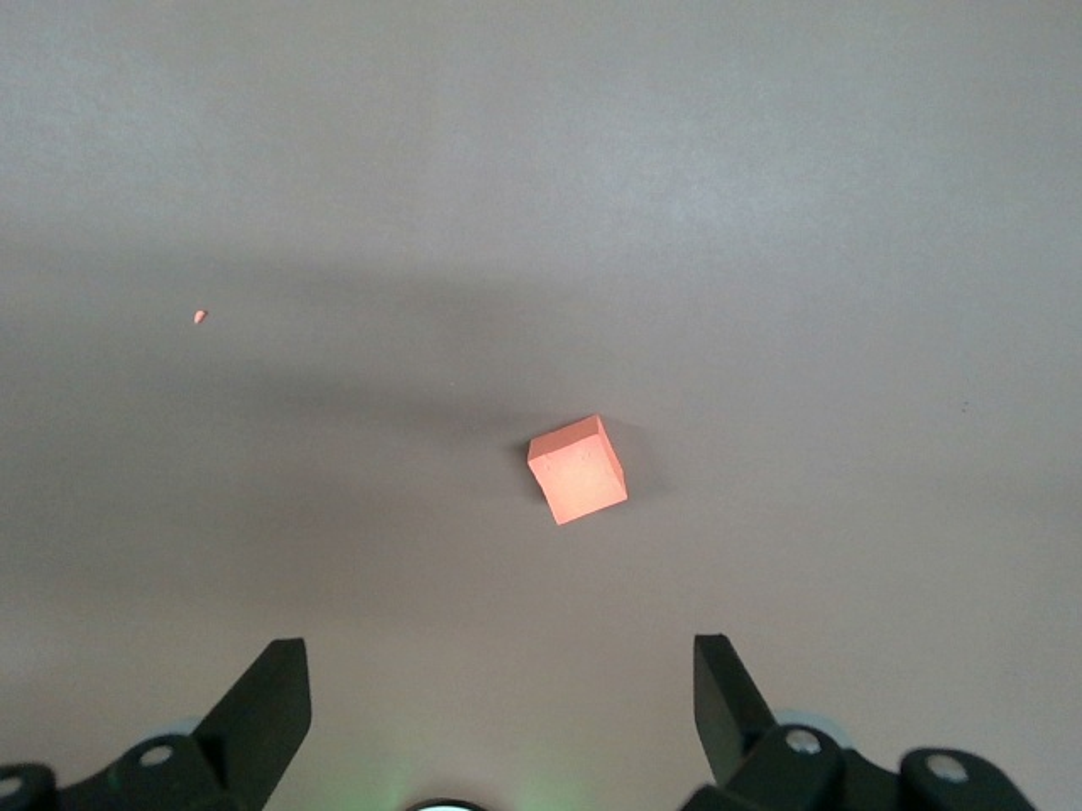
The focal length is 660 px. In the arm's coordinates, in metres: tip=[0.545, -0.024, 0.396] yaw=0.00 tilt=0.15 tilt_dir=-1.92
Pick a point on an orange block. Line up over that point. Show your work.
Orange block: pixel (577, 468)
Where the gripper would land: (552, 357)
Error right in the picture: about 0.022 m
Error up in the picture: about -0.077 m
Picture right, in the arm's axes = (cos(yaw), sin(yaw)) = (cos(0.00), sin(0.00)) = (1.000, 0.000)
Picture up, in the arm's axes = (-sin(yaw), cos(yaw)) = (0.000, 1.000)
Move = error right * picture right + error up * picture up = 0.022 * (1.000, 0.000) + (-0.077) * (0.000, 1.000) = (0.022, -0.077) m
Goal = tip + move = (0.545, -0.024) + (0.022, -0.077) = (0.567, -0.101) m
Length of the move = sqrt(0.022^2 + (-0.077)^2) = 0.080 m
Lined up already (within 0.02 m)? 0.080 >= 0.02, so no
